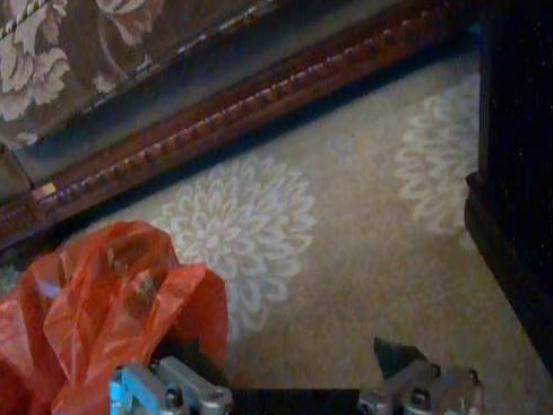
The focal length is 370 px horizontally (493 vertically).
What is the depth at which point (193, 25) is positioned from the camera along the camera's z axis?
64.8cm

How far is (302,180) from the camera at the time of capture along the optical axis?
798mm

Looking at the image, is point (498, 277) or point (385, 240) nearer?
point (498, 277)

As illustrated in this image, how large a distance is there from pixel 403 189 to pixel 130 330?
0.538m

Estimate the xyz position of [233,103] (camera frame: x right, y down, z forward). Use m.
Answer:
(-0.095, -0.170, 0.809)

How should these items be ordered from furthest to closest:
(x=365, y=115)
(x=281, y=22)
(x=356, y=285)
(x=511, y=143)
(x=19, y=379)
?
1. (x=365, y=115)
2. (x=281, y=22)
3. (x=356, y=285)
4. (x=511, y=143)
5. (x=19, y=379)

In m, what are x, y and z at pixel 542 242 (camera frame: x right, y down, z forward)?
(0.296, 0.030, 0.416)

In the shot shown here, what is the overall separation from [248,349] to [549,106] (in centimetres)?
45.3

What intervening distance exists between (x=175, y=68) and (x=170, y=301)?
0.579 metres

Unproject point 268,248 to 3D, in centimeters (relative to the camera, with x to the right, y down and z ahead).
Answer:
(-1.6, 5.9, 70.9)

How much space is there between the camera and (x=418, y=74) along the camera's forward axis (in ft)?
2.898

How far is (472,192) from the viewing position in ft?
1.763

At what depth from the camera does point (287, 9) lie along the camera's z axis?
735 mm

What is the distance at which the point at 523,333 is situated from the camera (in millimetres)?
463

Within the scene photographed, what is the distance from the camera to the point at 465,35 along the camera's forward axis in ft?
2.978

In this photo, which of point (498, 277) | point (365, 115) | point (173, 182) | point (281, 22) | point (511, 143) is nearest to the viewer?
point (511, 143)

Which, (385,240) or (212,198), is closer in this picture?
(385,240)

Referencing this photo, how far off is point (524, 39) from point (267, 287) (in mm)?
444

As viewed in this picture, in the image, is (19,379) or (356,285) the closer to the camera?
(19,379)

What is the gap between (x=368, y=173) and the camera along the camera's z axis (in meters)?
0.739

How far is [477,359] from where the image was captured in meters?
0.462

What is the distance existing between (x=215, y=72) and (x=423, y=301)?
0.528 meters

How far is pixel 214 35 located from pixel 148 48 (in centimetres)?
11.9
